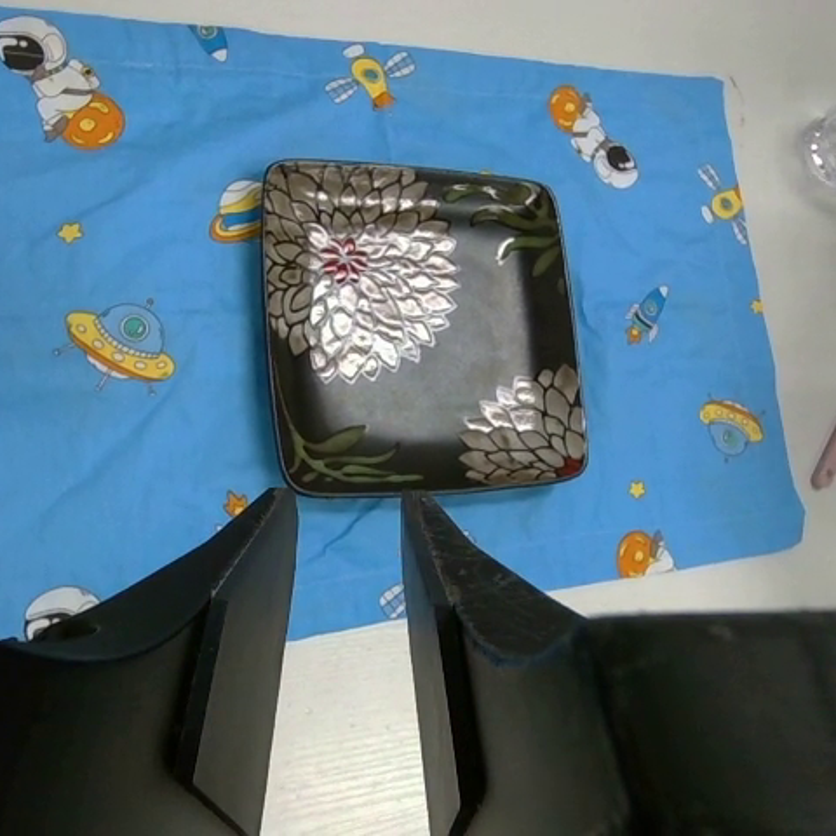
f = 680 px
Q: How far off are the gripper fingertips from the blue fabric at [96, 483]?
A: 23.9 cm
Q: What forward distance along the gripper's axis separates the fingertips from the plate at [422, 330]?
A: 22.2 cm
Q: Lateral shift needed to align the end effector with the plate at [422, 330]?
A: right 3.8 cm
